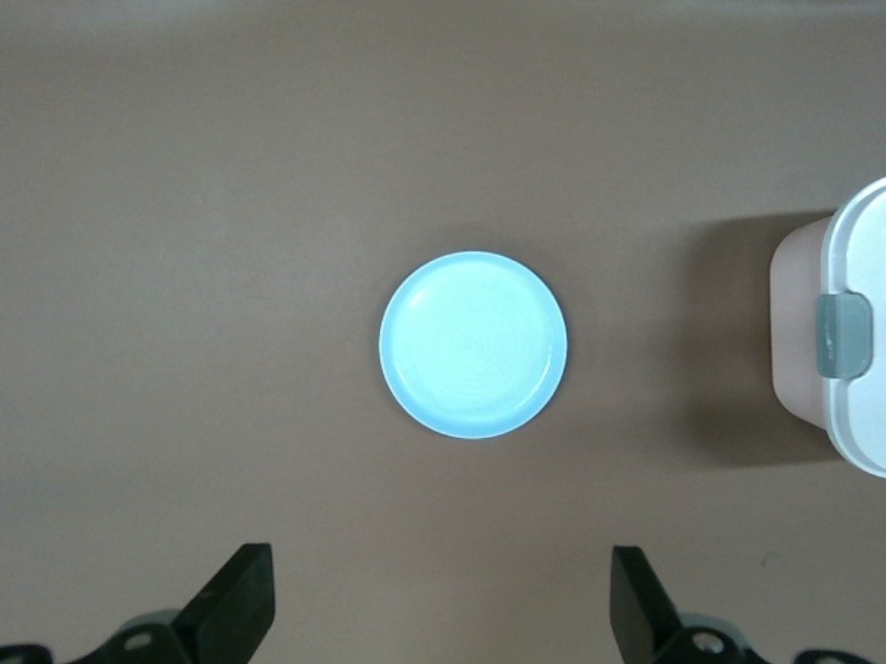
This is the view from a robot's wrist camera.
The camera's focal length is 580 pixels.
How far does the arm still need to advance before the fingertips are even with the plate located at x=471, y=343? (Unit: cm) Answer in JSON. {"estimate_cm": 42.6}
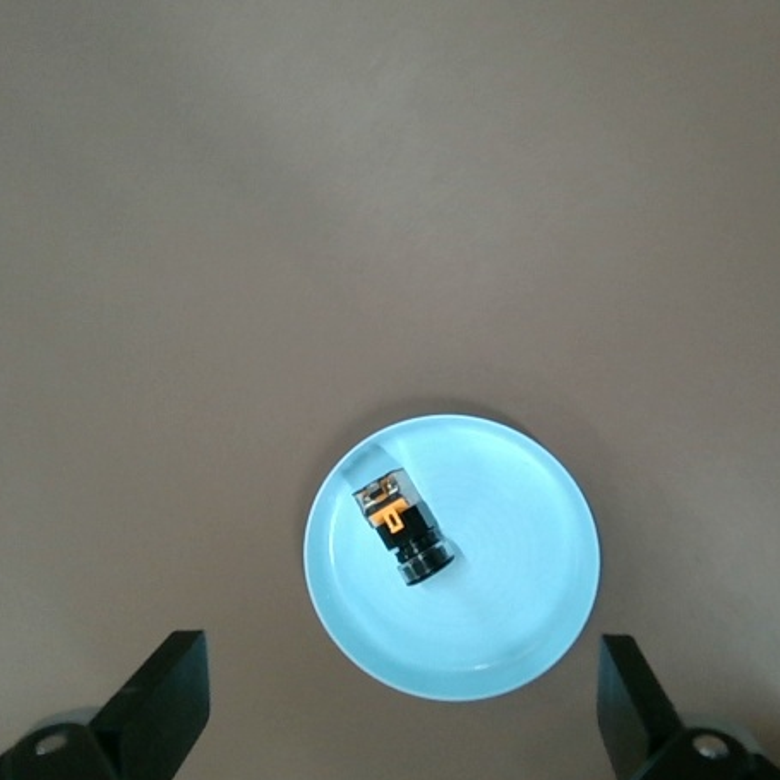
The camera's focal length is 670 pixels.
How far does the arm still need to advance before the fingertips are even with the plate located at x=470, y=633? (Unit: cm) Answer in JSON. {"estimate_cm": 26.4}
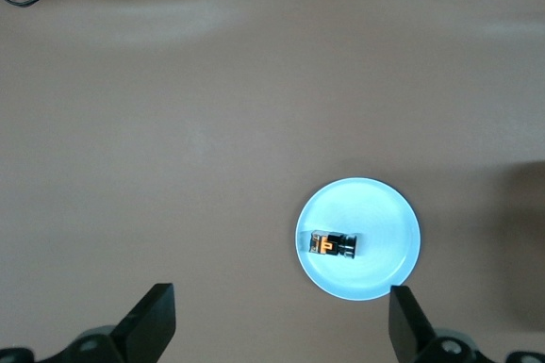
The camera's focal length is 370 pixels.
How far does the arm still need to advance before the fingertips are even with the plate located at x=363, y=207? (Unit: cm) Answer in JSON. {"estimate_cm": 39.8}
